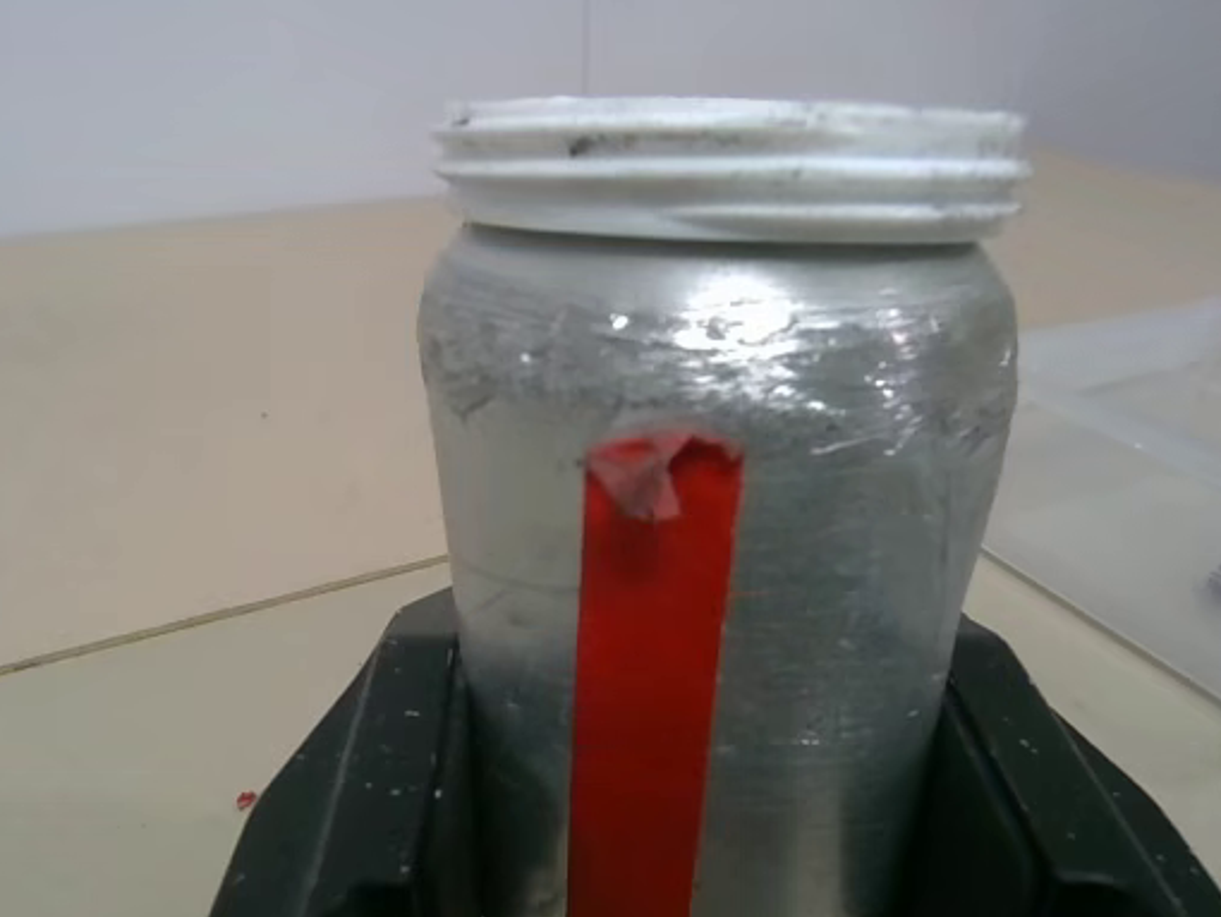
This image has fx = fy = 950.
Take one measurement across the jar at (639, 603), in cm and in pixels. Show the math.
Actual size ≈ 3.7 cm
Opposite edges: (456, 596), (958, 617)
Size in pixels = √((958 - 456)² + (617 - 596)²) = 502 px
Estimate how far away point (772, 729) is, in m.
0.063
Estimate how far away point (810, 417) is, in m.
0.058
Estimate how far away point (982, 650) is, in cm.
7.8
